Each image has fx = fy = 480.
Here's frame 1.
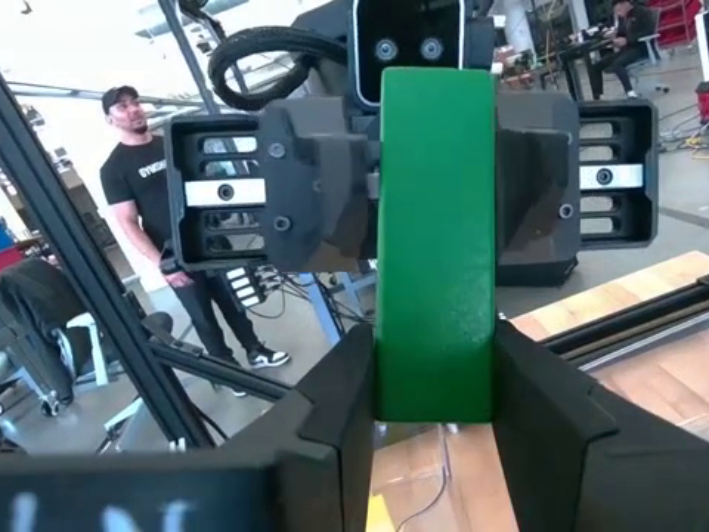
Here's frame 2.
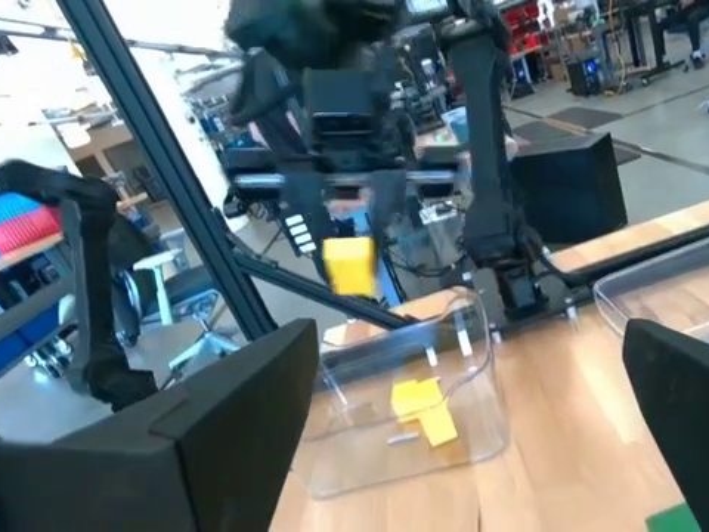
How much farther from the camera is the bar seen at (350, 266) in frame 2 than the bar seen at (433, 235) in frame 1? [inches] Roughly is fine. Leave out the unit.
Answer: 9
